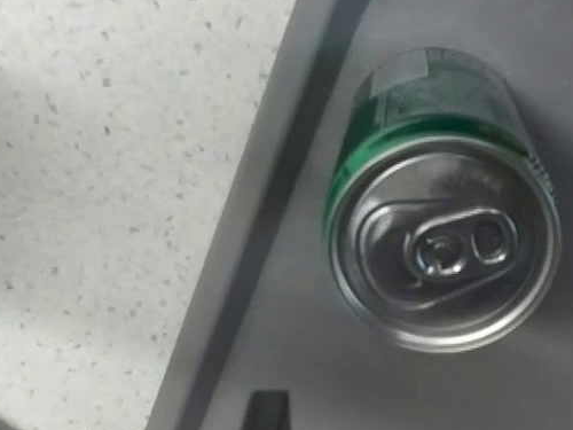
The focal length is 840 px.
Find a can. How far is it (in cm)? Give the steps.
Location: (439, 204)
Endpoints: (326, 238), (542, 166)
Size in the image = √((542 - 326)² + (238 - 166)²) = 228 px
Actual size ≈ 5.1 cm
Depth = focal length · actual size / size in the image = 840 · 5.1 / 228 = 18.8 cm
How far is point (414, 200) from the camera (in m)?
0.188
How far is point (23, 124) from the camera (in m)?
0.291
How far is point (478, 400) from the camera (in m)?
0.335
